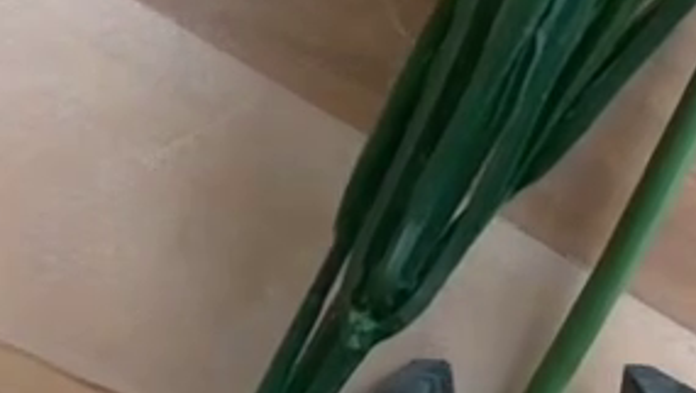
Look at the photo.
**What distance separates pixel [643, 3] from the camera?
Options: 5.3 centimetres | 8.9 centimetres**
8.9 centimetres

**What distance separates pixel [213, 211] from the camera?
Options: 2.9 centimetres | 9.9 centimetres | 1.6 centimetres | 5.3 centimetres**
9.9 centimetres

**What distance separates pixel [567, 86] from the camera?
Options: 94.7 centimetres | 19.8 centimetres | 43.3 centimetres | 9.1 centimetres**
9.1 centimetres

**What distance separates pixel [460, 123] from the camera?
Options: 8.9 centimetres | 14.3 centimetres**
8.9 centimetres

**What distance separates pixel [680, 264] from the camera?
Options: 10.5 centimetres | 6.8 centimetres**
10.5 centimetres

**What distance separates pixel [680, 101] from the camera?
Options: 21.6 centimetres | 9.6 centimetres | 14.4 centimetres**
9.6 centimetres

